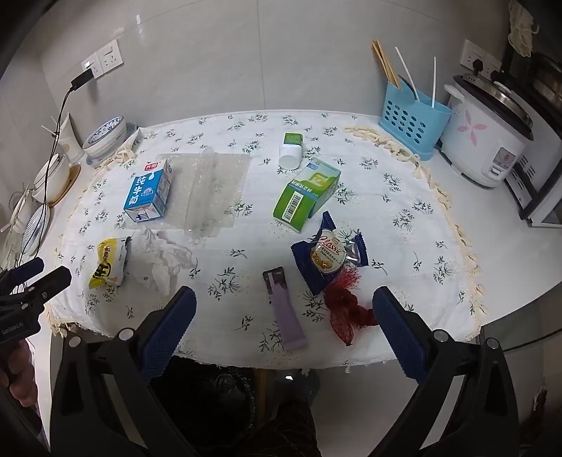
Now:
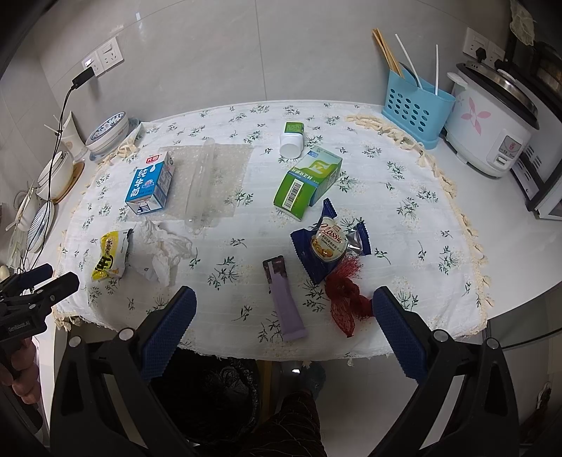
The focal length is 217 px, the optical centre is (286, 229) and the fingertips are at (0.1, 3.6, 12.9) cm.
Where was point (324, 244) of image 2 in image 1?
[323, 256]
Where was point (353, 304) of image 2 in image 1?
[352, 314]
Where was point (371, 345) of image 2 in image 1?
[369, 352]
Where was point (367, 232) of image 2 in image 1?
[365, 244]
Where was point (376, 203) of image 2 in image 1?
[372, 215]
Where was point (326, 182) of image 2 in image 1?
[325, 194]
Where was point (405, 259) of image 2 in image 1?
[401, 269]
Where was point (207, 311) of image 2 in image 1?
[208, 320]
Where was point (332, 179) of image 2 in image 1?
[330, 191]
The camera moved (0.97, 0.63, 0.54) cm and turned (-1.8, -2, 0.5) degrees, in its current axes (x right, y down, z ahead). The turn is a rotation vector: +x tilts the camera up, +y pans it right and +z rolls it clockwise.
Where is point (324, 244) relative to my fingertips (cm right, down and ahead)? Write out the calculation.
Match in image 1: (323, 256)
Lens distortion: small
With the camera's turn undone = (323, 256) rotated by (1.8, 2, -0.5) degrees = (331, 249)
Disparity in x = 331 - 324 = 7 px, too small to triangulate
Estimated depth ≈ 25.6 cm
Right of the camera = (x - centre x) * depth / focal length = (324 - 286) * 25.6 / 217 = 4.5 cm
Down from the camera = (y - centre y) * depth / focal length = (244 - 229) * 25.6 / 217 = 1.8 cm
From the fingertips = (right, down, depth) - fingertips = (4.5, 1.8, 25.6) - (0.1, 3.6, 12.9) = (4.4, -1.8, 12.7) cm
Between the fingers? no
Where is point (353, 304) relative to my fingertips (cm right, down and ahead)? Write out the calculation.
Match in image 1: (352, 314)
Lens distortion: small
With the camera's turn undone = (352, 314) rotated by (1.8, 2, -0.5) degrees = (360, 307)
Disparity in x = 360 - 353 = 7 px, too small to triangulate
Estimated depth ≈ 22.6 cm
Right of the camera ≈ 7.6 cm
Down from the camera ≈ 8.5 cm
From the fingertips = (right, down, depth) - fingertips = (7.6, 8.5, 22.6) - (0.1, 3.6, 12.9) = (7.5, 4.9, 9.7) cm
Between the fingers? no
